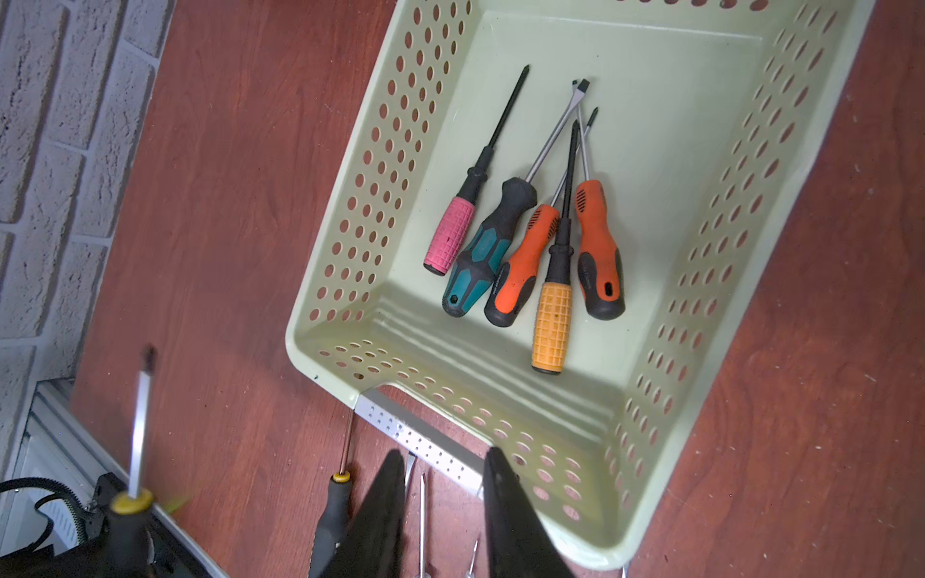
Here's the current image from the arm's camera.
The depth at the orange-handled flathead screwdriver at (x=515, y=280) is 8 in.
Compared with the jaws, the orange-handled flathead screwdriver at (x=515, y=280) is off to the right.
